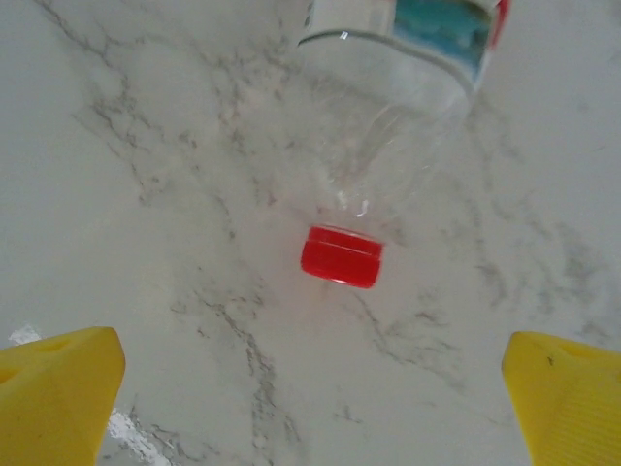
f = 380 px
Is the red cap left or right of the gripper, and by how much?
About 1.0 centimetres to the right, I think.
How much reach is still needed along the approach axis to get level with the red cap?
I'd say 5.3 centimetres.
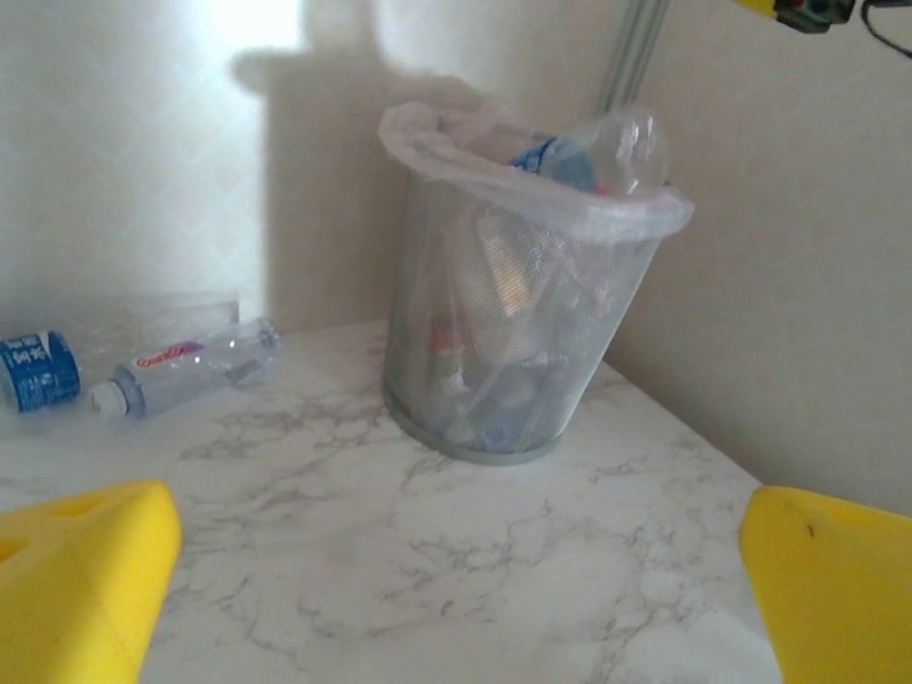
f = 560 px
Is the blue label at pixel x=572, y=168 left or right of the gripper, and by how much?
About 7.8 centimetres to the right, I think.
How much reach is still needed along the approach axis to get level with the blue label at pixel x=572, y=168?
I'd say 34.1 centimetres.
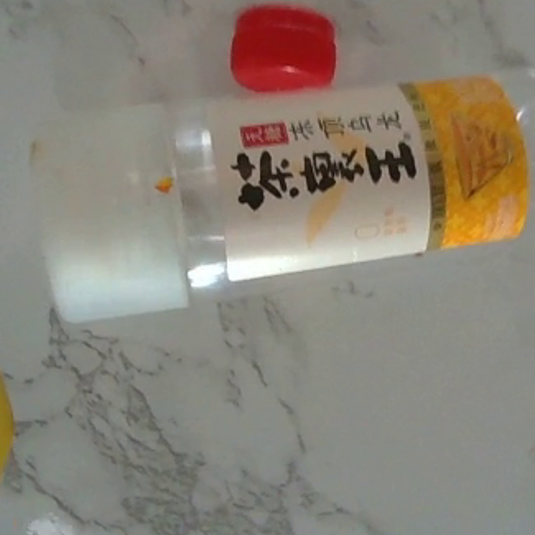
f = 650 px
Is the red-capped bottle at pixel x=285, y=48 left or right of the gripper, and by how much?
About 1.5 centimetres to the left, I think.
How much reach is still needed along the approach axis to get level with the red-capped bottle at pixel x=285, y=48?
I'd say 11.6 centimetres.
